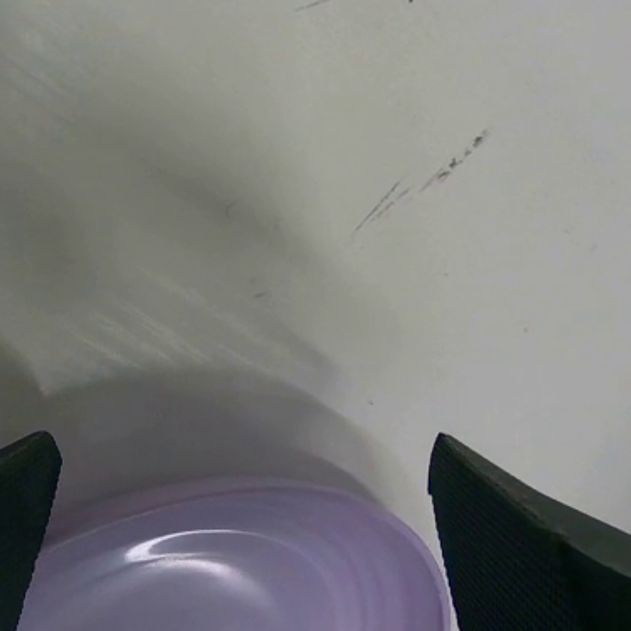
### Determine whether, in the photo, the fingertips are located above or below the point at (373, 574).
above

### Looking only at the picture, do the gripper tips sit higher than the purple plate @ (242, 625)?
yes

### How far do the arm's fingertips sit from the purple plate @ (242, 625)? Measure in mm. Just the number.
88

